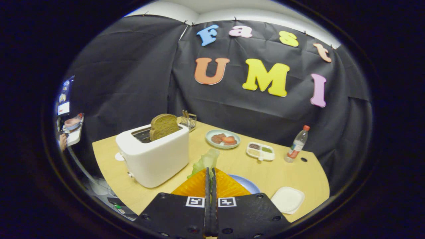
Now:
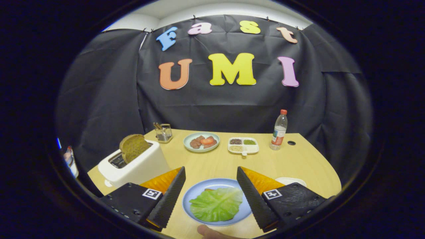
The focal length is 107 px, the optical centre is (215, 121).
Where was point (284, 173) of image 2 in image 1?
[290, 184]
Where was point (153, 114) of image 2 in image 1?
[181, 103]
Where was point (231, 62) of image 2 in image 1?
[267, 70]
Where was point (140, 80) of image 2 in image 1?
[175, 69]
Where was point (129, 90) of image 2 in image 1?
[161, 76]
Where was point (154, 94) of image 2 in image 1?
[186, 84]
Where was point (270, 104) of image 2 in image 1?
[294, 118]
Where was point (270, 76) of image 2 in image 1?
[301, 91]
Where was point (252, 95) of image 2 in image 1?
[280, 106]
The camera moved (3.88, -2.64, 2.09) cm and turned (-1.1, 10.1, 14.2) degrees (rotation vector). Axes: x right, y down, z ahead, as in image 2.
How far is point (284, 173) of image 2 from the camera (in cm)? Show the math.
Same point in image 1: (290, 184)
Lens distortion: too large to triangulate
Estimated depth ≈ 29.9 cm
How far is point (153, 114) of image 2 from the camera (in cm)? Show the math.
Same point in image 1: (181, 103)
Lens distortion: too large to triangulate
Estimated depth ≈ 90.1 cm
